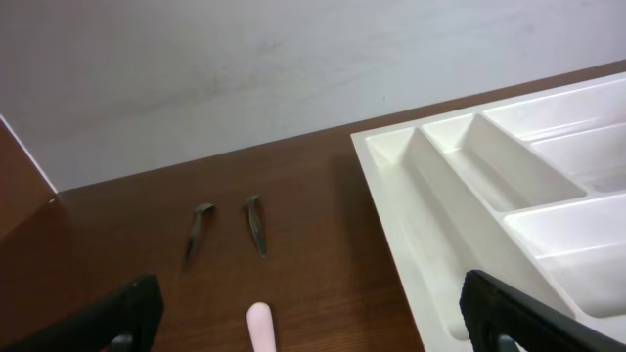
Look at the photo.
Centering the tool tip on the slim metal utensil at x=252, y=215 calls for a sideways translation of 8.2 cm left.
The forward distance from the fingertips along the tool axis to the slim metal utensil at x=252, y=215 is 28.9 cm.
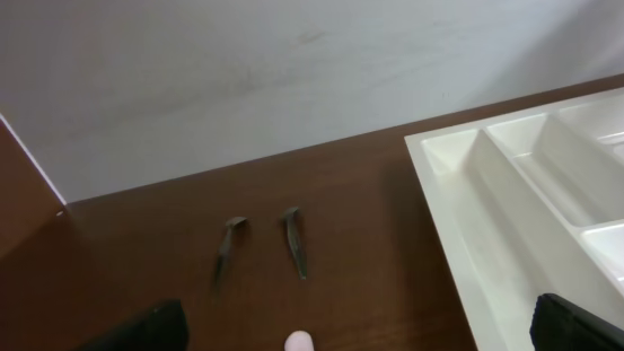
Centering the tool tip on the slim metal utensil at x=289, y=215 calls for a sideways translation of 9.1 cm left.
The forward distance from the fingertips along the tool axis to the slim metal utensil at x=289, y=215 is 32.1 cm.
